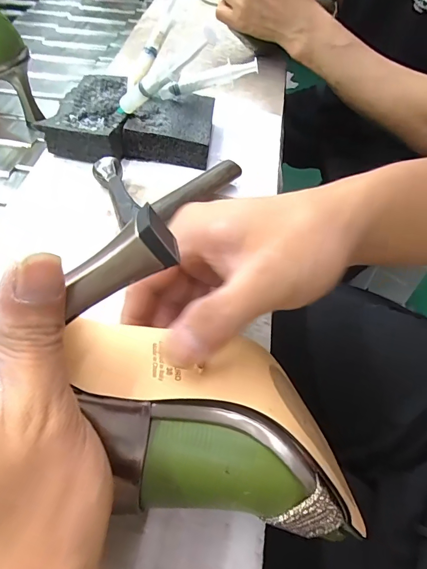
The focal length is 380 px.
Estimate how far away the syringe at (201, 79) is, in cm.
40.6
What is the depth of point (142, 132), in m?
0.399
